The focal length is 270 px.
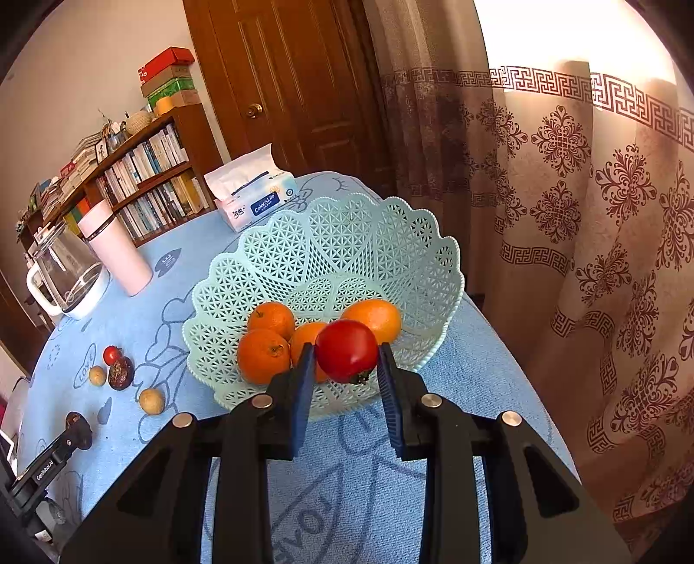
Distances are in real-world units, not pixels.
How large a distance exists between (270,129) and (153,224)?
80.9 cm

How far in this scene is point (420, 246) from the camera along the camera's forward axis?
21.0cm

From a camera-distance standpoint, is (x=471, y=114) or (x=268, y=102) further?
(x=268, y=102)

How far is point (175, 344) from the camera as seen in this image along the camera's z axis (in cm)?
23.9

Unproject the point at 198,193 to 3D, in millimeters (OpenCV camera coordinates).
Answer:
(-680, -424, 1058)

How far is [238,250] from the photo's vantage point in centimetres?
24.8

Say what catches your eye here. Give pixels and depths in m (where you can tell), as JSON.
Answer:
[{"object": "red tomato", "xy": [346, 350], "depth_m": 0.109}, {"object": "light-blue lattice basket", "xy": [369, 234], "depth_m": 0.252}, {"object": "curtain", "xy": [586, 217]}]

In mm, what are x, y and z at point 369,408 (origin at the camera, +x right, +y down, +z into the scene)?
(16, 80, 159)

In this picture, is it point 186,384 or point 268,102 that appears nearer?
point 186,384

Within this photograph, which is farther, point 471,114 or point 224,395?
point 471,114

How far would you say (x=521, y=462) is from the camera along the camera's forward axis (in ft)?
0.151

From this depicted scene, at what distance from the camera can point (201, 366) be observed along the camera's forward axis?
0.157 metres

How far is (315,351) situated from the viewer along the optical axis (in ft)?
0.379

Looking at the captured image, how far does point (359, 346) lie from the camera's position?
0.360 ft

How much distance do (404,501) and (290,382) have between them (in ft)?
0.331

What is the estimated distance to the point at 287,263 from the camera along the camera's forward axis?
0.875 ft

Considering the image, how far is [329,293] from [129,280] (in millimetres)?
347

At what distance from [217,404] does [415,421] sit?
0.571 feet
